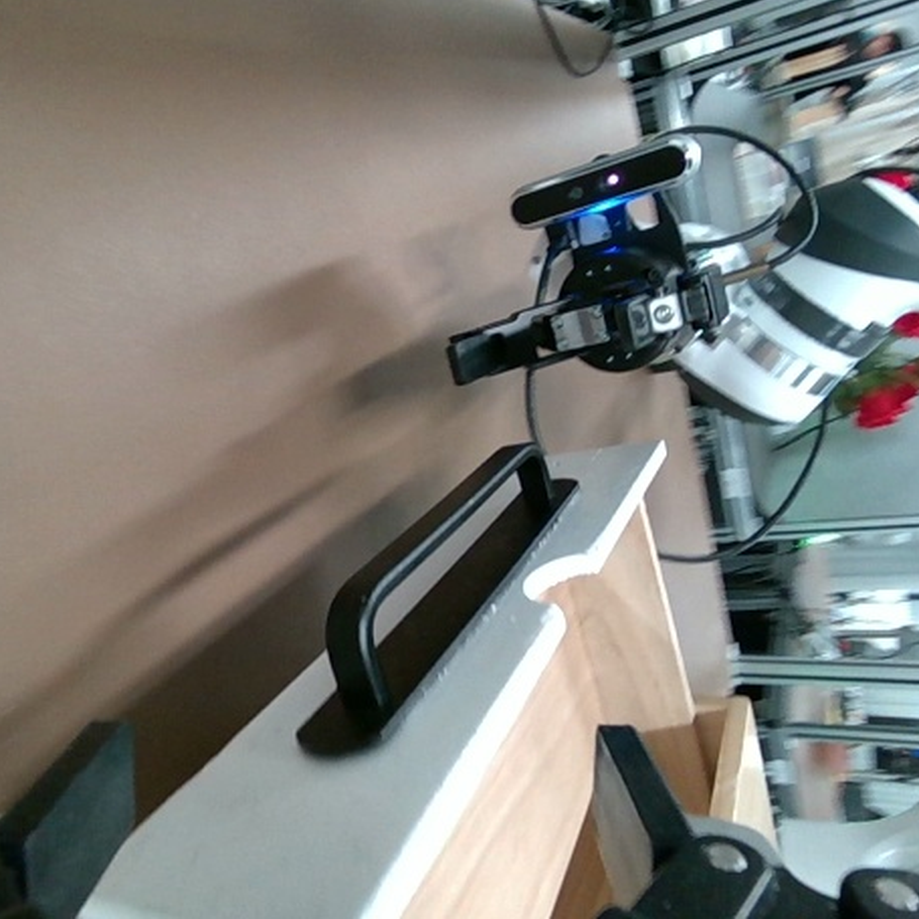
The remaining forward travel before the fingers are even with the handle at <350, 627> is 67 millimetres.
The lateral shift required before the jaws line up with the handle at <350, 627> is 9 millimetres to the left.
